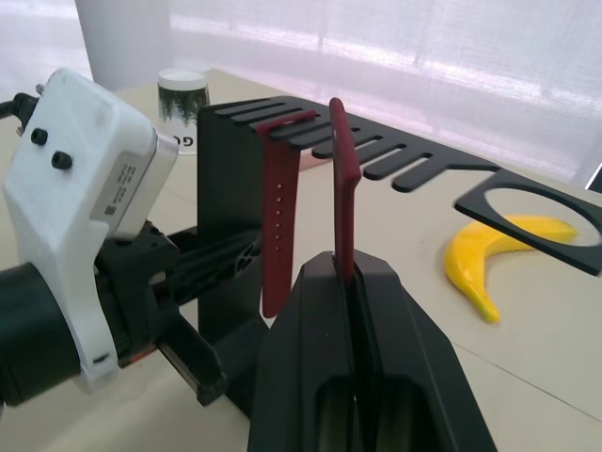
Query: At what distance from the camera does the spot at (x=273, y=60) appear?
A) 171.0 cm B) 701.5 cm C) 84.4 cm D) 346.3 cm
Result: C) 84.4 cm
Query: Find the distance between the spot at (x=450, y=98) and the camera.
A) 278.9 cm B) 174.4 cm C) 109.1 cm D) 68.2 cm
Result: D) 68.2 cm
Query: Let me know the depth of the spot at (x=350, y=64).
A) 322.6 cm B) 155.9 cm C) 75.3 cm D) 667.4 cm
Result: C) 75.3 cm
